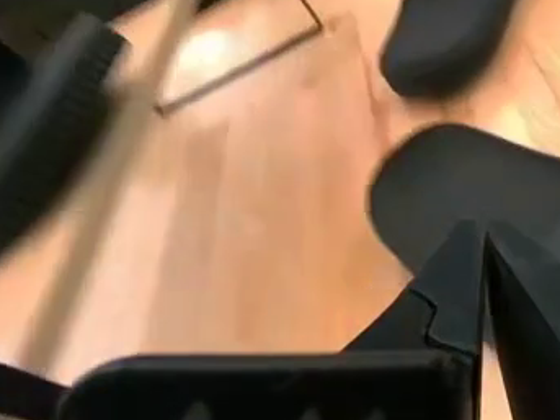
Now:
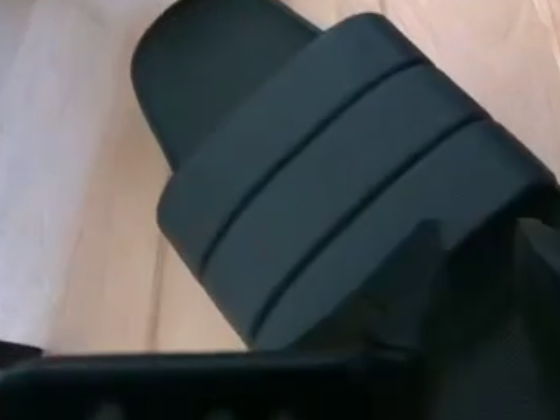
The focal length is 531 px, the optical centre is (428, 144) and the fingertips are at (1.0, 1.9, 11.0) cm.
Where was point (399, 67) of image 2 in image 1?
out of view
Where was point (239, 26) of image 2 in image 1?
[468, 160]
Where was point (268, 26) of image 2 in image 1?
[500, 157]
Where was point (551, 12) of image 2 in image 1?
out of view
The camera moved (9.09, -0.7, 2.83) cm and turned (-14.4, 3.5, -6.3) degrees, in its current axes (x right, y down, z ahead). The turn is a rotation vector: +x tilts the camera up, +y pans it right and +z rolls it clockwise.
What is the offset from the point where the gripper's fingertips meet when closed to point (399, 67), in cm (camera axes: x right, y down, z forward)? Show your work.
Same point in image 1: out of view, so can't triangulate
Estimated depth: about 14.7 cm
Right of the camera = (x - centre x) * depth / focal length = (399 - 428) * 14.7 / 531 = -0.8 cm
Down from the camera = (y - centre y) * depth / focal length = (67 - 144) * 14.7 / 531 = -2.1 cm
Offset = (right, down, depth) - fingertips = (-0.8, -2.1, 14.7) - (1.0, 1.9, 11.0) = (-1.8, -4.0, 3.7) cm
If I closed now, would that point be between the fingertips? no
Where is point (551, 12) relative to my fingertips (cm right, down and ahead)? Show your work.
Same point in image 1: out of view, so can't triangulate
Estimated depth: about 22.9 cm
Right of the camera = (x - centre x) * depth / focal length = (551 - 428) * 22.9 / 531 = 5.3 cm
Down from the camera = (y - centre y) * depth / focal length = (12 - 144) * 22.9 / 531 = -5.7 cm
Offset = (right, down, depth) - fingertips = (5.3, -5.7, 22.9) - (1.0, 1.9, 11.0) = (4.3, -7.6, 11.9) cm
If I closed now, would that point be between the fingertips? no
